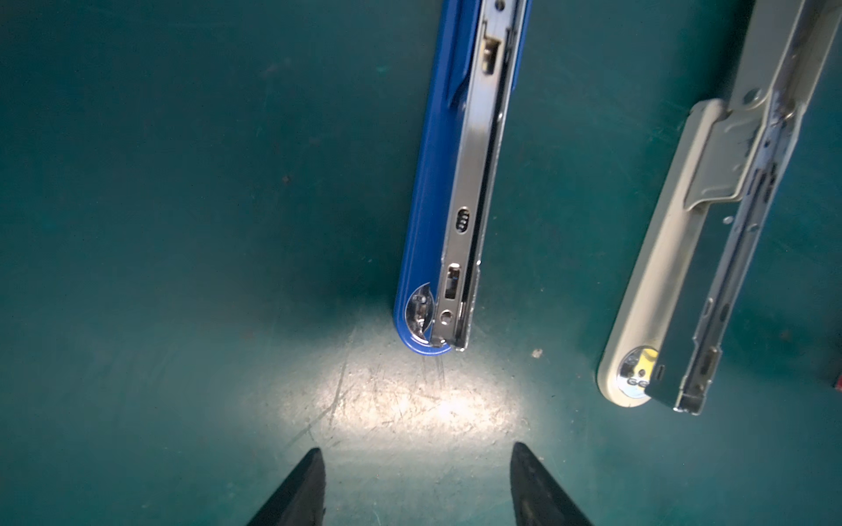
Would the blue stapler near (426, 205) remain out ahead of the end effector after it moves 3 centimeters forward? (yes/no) Yes
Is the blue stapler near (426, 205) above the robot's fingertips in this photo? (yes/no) Yes
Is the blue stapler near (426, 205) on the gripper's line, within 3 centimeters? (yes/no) No
